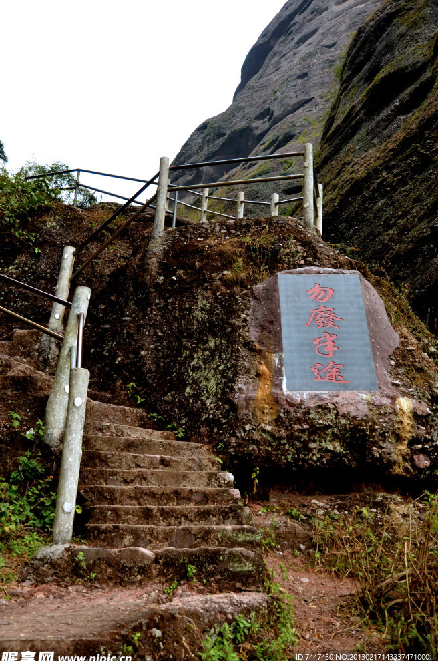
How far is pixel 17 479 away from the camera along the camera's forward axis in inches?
137

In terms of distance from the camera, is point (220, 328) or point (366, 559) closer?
point (366, 559)

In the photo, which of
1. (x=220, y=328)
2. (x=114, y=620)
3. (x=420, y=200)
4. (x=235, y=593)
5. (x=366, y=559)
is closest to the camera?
(x=114, y=620)

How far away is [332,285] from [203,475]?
2434mm

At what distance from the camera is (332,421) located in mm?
4294

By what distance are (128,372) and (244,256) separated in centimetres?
200

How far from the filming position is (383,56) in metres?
11.3

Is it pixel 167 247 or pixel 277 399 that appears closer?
pixel 277 399

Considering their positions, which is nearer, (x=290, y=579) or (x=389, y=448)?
(x=290, y=579)

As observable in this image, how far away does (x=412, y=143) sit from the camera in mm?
8180

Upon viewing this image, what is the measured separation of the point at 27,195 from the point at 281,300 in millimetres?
5820

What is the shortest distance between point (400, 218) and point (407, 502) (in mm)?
5202

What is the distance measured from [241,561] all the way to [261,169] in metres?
19.6

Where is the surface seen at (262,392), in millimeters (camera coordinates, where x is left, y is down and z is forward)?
(-430, 607, 4509)

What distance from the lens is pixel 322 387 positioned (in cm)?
444

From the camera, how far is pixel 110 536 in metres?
2.95

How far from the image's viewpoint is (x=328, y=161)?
11766mm

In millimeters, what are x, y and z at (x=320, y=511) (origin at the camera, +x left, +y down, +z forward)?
(-901, 1614, 4089)

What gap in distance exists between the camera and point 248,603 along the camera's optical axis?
100 inches

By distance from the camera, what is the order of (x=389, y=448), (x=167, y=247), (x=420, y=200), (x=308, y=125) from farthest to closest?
(x=308, y=125) → (x=420, y=200) → (x=167, y=247) → (x=389, y=448)

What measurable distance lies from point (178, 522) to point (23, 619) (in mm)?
1201

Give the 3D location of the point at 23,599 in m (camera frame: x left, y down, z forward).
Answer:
(1.08, 1.49, 2.55)
